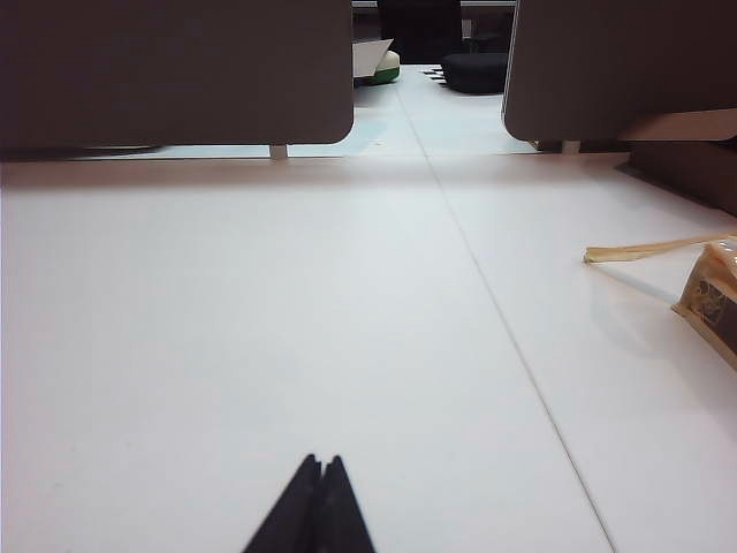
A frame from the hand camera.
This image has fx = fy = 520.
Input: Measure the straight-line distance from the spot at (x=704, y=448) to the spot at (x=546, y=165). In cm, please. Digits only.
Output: 48.3
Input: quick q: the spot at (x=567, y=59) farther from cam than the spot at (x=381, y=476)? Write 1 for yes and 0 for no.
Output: 1
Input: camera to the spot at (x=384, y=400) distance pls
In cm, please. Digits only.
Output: 32.2
